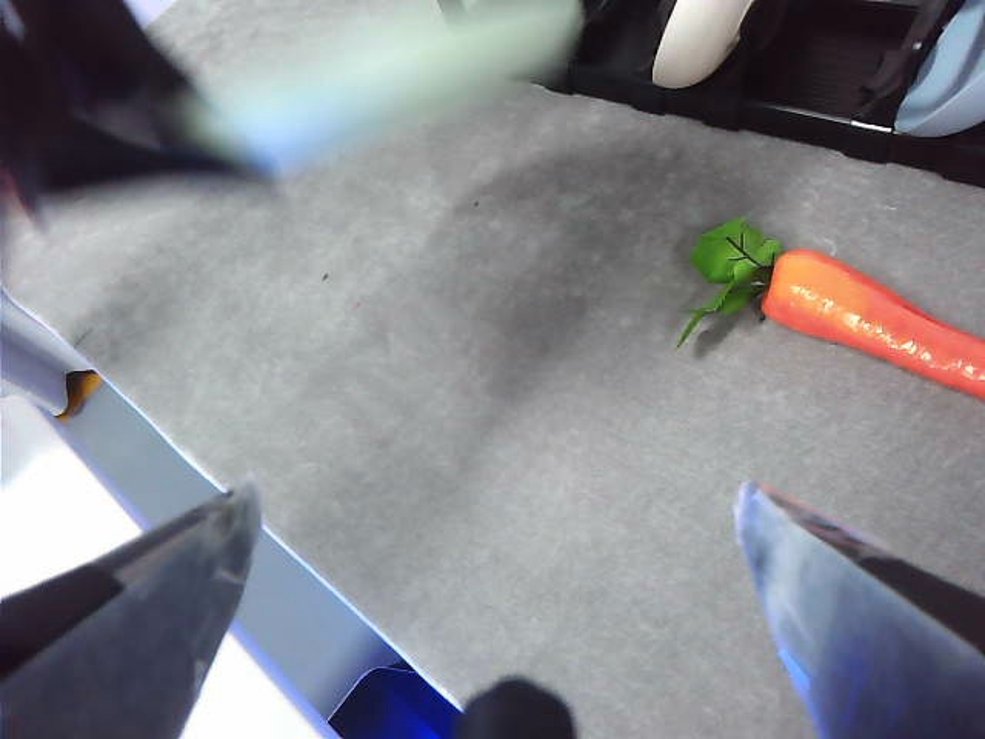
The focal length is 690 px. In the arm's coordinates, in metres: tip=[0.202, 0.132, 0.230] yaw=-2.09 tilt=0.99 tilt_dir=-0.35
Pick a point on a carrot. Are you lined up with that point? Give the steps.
Carrot: pixel (811, 293)
Going straight down, the gripper lands at: (621, 694)
Gap right in the picture ≈ 0.115 m
Gap up in the picture ≈ 0.172 m
Picture right, in the arm's axes = (cos(yaw), sin(yaw)) = (cos(-2.09), sin(-2.09)) = (-0.496, -0.868)
Picture up, in the arm's axes = (-sin(yaw), cos(yaw)) = (0.868, -0.496)
Move = gap right * picture right + gap up * picture up = 0.115 * (-0.496, -0.868) + 0.172 * (0.868, -0.496) = (0.092, -0.185) m
Target = tip + move = (0.202, 0.132) + (0.092, -0.185) = (0.294, -0.053) m
Distance to move = sqrt(0.092^2 + (-0.185)^2) = 0.207 m
Lined up (within 0.02 m)? 0.207 >= 0.02, so no
